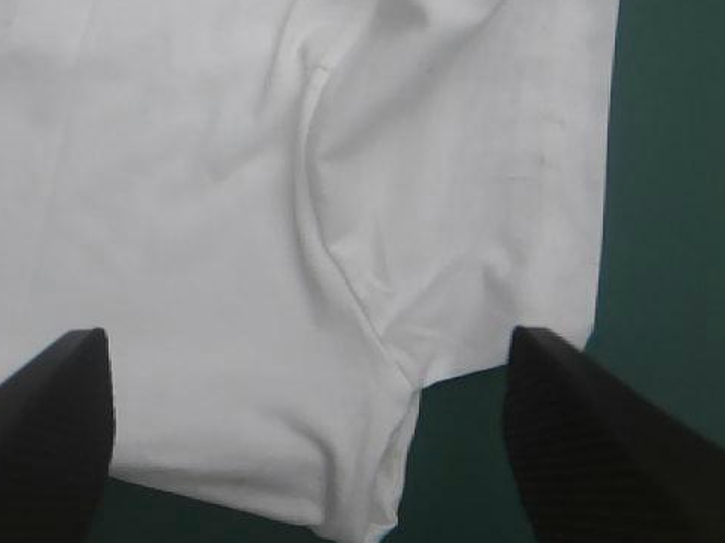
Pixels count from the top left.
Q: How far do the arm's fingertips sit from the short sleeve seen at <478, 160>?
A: The distance from the fingertips to the short sleeve seen at <478, 160> is 173 millimetres.
